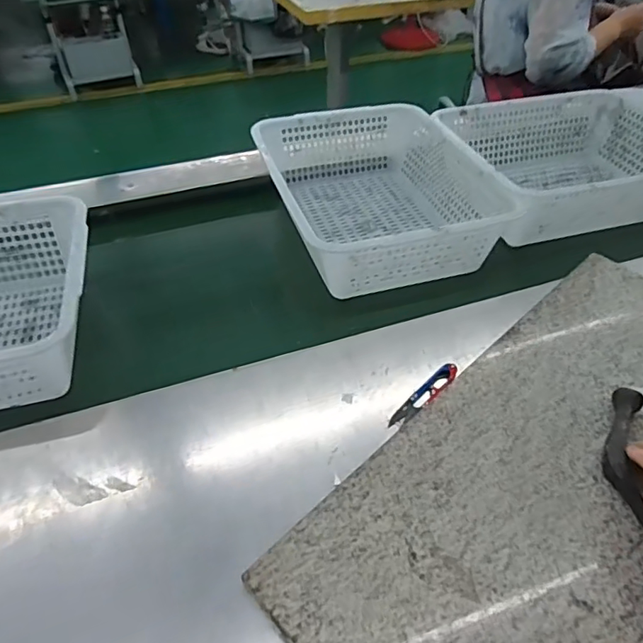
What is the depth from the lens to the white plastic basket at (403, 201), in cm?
84.1
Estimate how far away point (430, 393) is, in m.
0.57
